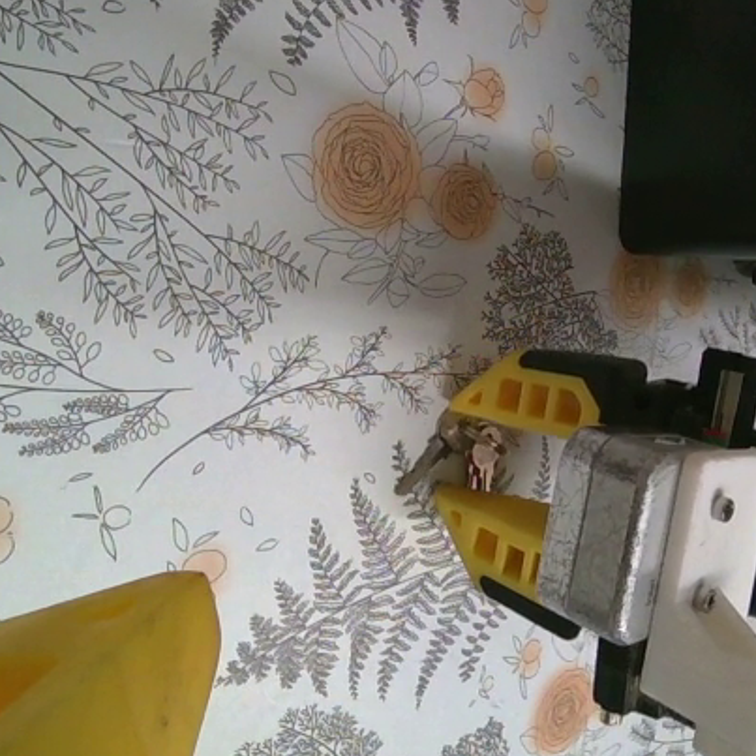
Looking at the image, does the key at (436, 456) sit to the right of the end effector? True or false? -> False.
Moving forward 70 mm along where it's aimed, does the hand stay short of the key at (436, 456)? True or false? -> True.
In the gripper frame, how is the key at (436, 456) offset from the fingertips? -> Left 21 mm; down 82 mm; forward 146 mm.
